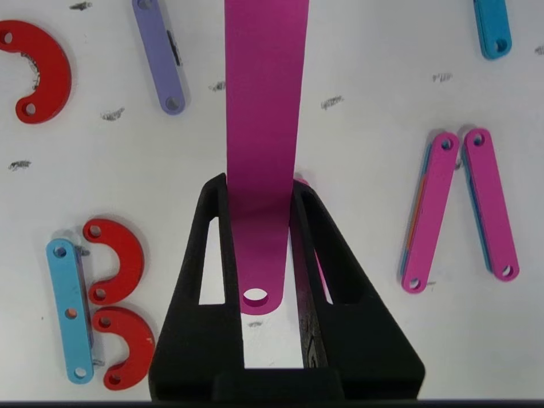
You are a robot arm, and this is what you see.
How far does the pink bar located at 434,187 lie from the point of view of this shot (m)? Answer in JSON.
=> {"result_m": 0.285}
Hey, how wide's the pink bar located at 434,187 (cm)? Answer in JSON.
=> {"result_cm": 2.2}
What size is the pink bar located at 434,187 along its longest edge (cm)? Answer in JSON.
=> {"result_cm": 13.0}
